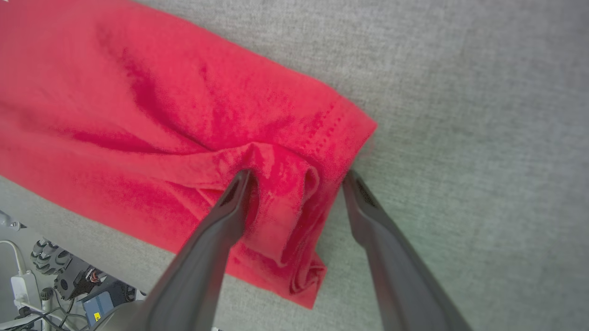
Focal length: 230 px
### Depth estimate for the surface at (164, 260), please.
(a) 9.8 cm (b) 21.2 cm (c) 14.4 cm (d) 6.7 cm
(c)

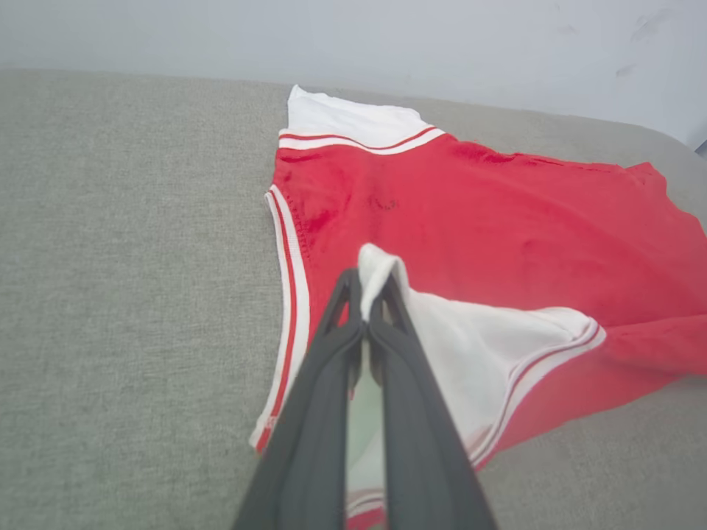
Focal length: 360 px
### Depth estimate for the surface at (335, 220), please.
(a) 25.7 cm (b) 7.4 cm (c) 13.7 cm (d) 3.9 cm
(a)

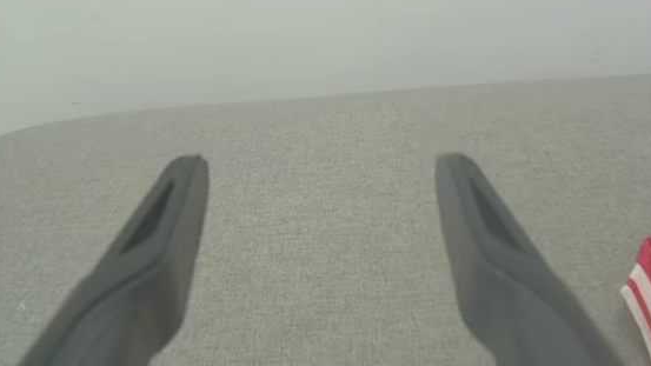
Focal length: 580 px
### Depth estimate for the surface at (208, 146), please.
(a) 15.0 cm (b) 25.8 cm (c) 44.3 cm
(c)

